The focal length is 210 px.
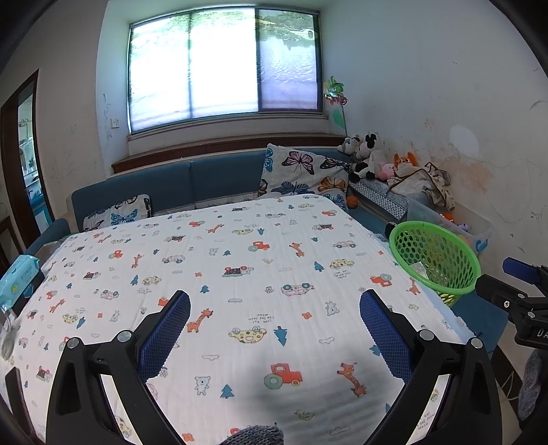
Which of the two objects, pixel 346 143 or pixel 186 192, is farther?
pixel 346 143

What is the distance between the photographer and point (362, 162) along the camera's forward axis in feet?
4.411

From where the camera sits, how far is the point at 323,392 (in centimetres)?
18.5

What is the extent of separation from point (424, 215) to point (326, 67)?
1.892 metres

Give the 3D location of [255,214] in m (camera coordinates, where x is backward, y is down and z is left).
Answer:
(-0.590, -0.052, 0.049)

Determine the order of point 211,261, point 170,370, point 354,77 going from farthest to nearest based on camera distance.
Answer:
1. point 354,77
2. point 211,261
3. point 170,370

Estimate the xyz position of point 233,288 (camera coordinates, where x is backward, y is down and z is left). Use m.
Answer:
(-0.344, 0.093, 0.068)

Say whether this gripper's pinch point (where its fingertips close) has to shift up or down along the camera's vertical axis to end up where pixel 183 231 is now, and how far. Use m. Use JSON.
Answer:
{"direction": "up", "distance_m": 0.039}

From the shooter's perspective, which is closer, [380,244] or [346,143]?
[380,244]

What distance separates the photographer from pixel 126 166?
1.353 metres

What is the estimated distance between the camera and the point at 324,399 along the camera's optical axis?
0.177 metres

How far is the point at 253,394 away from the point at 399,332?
0.200m

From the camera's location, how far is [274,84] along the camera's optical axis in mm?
1770

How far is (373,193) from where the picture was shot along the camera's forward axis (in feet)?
3.987

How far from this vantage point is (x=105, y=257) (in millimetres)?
420

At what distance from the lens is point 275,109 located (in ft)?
6.258

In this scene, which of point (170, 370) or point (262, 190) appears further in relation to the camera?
point (262, 190)

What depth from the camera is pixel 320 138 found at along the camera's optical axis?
1.643m

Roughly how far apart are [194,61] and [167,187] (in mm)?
1403

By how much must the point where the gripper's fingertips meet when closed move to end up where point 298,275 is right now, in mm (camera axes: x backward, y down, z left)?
(-237, 40, -44)

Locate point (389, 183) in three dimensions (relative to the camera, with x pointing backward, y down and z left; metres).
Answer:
(-1.111, -0.299, -0.704)

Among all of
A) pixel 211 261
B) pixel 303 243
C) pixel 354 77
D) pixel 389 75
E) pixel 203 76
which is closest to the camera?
pixel 211 261

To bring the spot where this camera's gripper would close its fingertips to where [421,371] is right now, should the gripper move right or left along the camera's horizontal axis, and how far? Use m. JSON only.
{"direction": "right", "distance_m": 0.049}

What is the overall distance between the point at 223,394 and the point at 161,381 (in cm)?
8.4

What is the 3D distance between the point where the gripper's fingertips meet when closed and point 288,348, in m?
0.161

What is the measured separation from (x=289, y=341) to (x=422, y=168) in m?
1.136

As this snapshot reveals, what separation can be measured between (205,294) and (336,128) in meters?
2.025
